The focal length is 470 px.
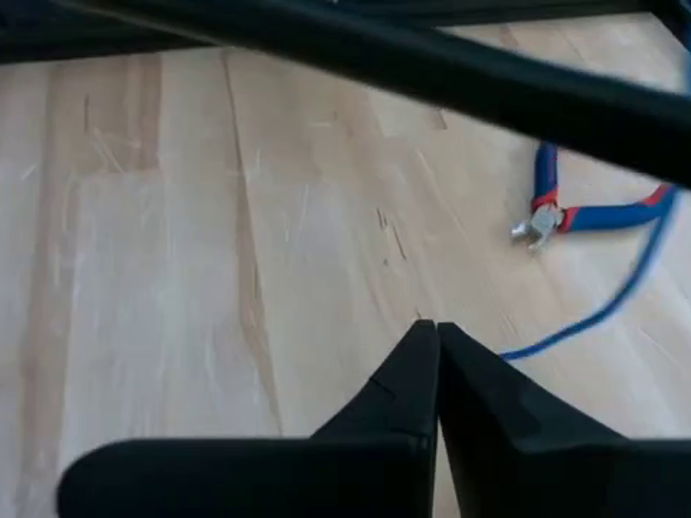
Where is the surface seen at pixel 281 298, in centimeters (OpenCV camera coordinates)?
(-3.1, 2.0, 23.4)

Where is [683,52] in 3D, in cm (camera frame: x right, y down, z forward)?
(27.4, -16.9, 35.0)

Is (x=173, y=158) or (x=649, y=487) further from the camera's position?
(x=173, y=158)

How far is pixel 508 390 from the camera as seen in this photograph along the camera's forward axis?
0.225ft

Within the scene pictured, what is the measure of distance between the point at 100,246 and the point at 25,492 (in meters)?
0.11

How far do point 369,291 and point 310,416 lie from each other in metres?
0.07

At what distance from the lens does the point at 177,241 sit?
0.25 metres

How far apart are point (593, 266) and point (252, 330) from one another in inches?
7.22

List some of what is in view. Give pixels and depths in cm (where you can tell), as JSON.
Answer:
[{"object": "pliers", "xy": [572, 216], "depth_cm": 25.1}, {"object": "wire", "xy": [616, 301]}]

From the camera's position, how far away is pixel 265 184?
0.27m

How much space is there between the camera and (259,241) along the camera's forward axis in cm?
25.2

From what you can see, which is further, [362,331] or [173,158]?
[173,158]

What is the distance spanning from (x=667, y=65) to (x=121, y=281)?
410mm

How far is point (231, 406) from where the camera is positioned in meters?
0.21

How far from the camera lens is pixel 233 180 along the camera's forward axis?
10.78 inches

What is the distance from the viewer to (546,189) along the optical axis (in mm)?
262

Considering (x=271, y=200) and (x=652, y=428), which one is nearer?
(x=652, y=428)

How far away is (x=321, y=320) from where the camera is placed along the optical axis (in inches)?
8.98
